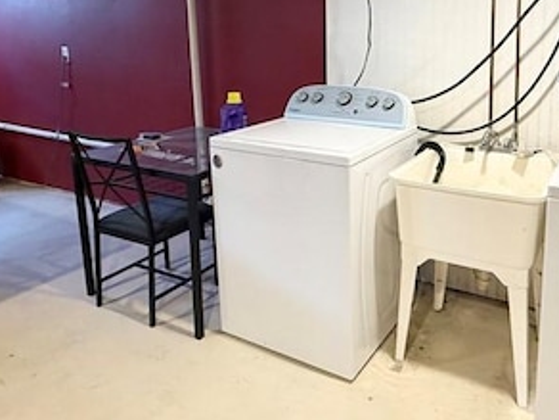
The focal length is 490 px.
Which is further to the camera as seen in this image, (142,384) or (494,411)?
(142,384)

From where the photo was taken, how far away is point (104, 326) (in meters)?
2.74

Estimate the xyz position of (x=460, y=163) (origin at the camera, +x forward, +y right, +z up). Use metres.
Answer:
(2.19, 0.85, 0.22)

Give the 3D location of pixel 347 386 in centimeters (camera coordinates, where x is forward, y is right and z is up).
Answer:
(215, 30, -69)

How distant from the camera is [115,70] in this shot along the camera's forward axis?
3.85 m

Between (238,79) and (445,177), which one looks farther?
(238,79)

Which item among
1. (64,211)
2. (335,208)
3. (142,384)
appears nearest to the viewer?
(335,208)

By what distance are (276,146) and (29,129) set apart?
3551 millimetres

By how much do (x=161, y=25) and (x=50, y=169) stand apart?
2.03 metres

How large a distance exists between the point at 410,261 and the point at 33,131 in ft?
12.9

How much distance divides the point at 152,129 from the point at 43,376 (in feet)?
6.19

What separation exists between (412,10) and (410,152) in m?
0.74

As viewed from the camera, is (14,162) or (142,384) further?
(14,162)

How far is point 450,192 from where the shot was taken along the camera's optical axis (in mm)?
1798

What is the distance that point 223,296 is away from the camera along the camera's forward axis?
2458mm

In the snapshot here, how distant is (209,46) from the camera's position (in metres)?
3.25

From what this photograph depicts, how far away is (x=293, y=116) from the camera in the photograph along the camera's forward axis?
256cm

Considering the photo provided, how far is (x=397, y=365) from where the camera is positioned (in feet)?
7.26

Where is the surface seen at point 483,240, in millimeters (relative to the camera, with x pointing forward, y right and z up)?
(1796, 775, -108)

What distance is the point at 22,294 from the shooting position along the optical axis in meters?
3.11

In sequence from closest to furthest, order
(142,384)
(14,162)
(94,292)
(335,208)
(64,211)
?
(335,208) < (142,384) < (94,292) < (64,211) < (14,162)

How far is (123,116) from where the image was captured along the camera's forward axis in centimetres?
397

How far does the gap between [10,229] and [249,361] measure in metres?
2.53
